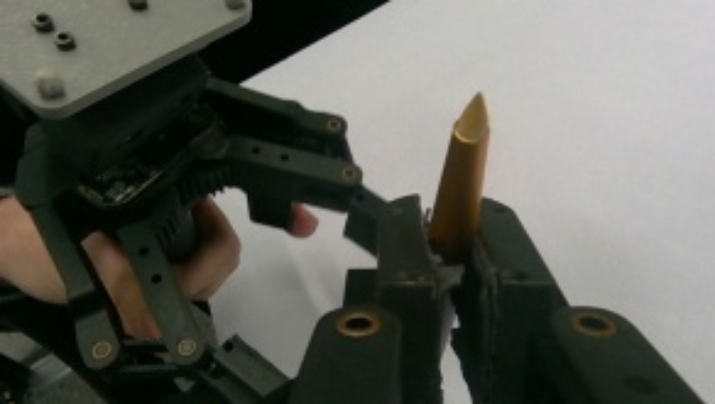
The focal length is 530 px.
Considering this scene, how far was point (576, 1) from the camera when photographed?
40.2cm

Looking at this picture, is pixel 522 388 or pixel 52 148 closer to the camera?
pixel 522 388

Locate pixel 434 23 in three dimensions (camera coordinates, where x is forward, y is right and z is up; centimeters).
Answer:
(46.2, 6.8, 15.5)

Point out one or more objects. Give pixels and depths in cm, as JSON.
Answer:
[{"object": "stick", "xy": [461, 175], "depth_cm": 8.7}]

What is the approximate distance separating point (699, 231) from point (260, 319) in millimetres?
234

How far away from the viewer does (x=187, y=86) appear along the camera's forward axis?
7.17 inches

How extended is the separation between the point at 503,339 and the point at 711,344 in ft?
0.59

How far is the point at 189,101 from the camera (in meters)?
0.19

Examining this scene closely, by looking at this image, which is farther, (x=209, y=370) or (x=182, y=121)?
(x=182, y=121)

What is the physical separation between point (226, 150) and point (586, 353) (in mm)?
153

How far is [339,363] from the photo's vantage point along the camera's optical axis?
6.4 centimetres

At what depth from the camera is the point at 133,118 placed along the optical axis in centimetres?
17.3

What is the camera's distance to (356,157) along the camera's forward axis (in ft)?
1.24

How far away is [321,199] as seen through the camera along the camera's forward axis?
0.627ft

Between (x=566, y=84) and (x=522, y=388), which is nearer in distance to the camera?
(x=522, y=388)

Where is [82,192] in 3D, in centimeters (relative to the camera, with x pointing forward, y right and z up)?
(17.4, -8.7, 0.3)

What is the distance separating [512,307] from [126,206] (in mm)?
139

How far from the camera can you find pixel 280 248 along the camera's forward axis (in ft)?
1.13
